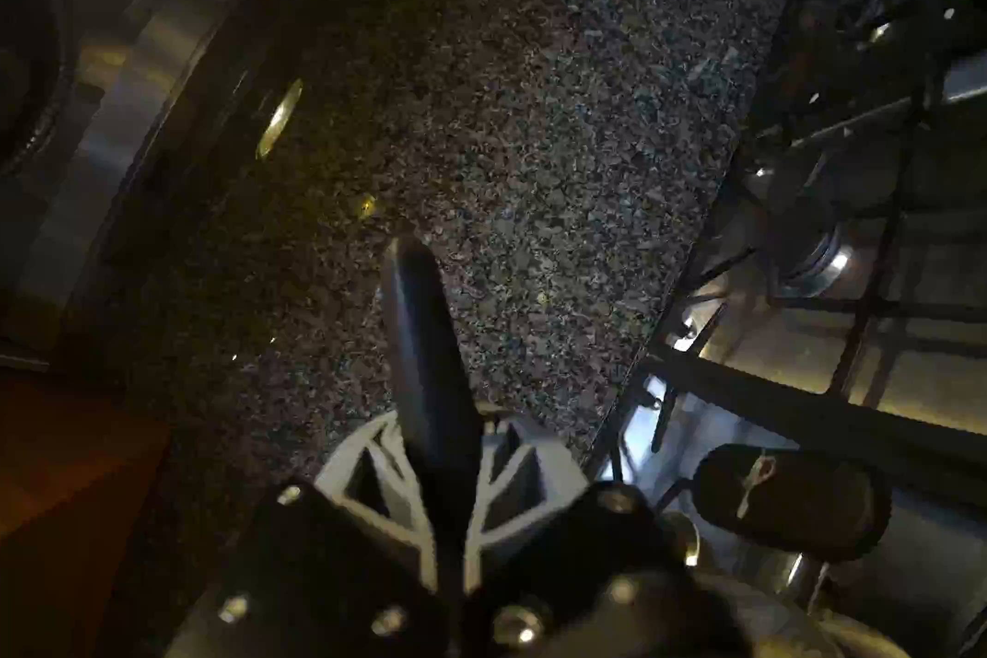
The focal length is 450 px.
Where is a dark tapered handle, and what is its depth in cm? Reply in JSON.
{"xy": [430, 385], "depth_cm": 10.6}
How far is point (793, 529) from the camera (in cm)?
13.0
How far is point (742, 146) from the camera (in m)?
0.489
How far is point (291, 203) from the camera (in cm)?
50.9
